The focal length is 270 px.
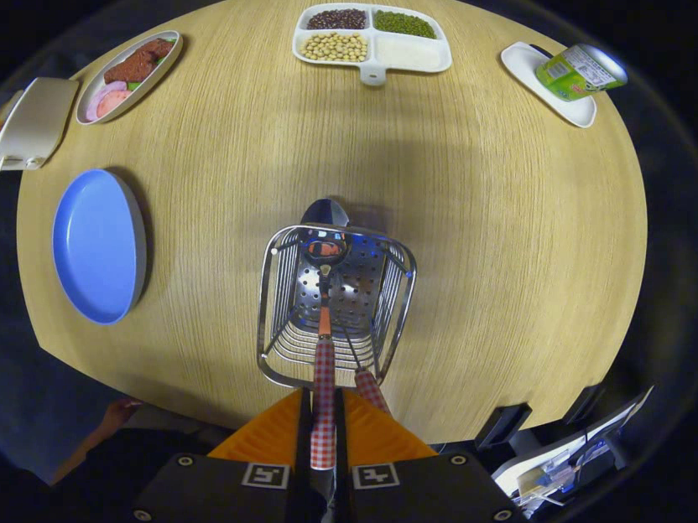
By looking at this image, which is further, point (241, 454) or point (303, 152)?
point (303, 152)

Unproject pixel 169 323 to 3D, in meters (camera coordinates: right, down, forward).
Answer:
(-0.205, 0.078, 0.260)

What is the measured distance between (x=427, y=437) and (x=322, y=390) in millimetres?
257

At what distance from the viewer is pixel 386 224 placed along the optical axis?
0.751 feet

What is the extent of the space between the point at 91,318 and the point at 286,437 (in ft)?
1.124

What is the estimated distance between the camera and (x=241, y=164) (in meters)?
0.224

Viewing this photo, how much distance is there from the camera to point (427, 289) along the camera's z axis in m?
0.237

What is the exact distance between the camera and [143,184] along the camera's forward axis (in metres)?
0.229

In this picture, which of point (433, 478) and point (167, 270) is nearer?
point (433, 478)

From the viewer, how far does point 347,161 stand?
22.0 cm

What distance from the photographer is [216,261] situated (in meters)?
0.243

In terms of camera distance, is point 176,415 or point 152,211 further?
point 176,415

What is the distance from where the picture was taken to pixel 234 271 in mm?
244

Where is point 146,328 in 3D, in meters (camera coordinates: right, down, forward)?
(-0.250, 0.092, 0.263)

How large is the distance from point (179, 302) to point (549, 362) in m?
0.440

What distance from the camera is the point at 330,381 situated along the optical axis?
13.0 cm

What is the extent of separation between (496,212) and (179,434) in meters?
0.482

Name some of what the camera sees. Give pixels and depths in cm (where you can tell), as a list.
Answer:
- round wooden table [494, 221]: 22.2 cm
- green can [578, 70]
- blue plate [96, 247]: 23.6 cm
